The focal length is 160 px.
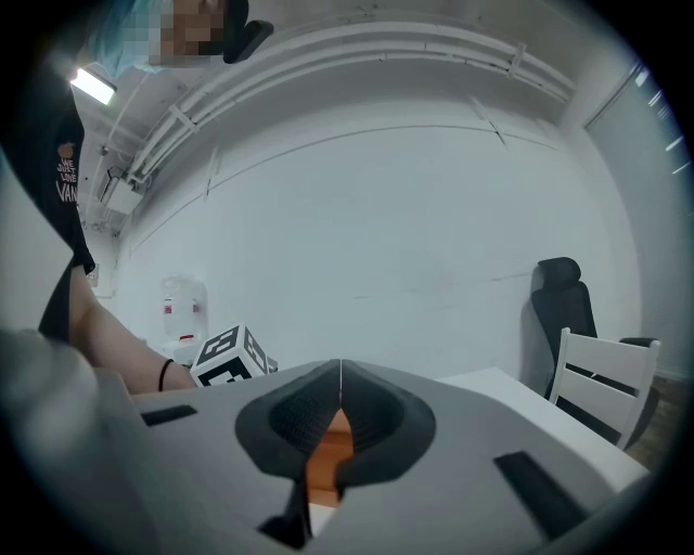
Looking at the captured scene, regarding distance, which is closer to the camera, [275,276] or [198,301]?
[275,276]

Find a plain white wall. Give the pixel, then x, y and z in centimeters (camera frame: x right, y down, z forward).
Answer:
[411, 206], at (34.5, -37.5, 79.5)

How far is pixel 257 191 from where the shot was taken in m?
0.999

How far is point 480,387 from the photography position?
34.6 cm

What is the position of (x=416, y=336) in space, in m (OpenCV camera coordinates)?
(0.339, 0.286, 0.727)

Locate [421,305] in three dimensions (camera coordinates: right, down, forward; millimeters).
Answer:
(359, 134, 739)

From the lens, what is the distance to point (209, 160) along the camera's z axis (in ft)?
3.779

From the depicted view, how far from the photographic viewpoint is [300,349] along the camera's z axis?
826 millimetres

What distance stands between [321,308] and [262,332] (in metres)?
0.403

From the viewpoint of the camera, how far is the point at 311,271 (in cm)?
85.8

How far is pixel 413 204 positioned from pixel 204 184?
1.833 meters

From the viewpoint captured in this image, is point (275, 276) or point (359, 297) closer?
point (359, 297)

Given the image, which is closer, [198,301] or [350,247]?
[350,247]

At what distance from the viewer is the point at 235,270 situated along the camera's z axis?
0.963 metres

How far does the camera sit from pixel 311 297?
0.844m

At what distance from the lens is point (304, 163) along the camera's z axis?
0.949m

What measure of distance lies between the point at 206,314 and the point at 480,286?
5.783 ft

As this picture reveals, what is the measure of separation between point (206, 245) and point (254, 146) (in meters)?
0.940
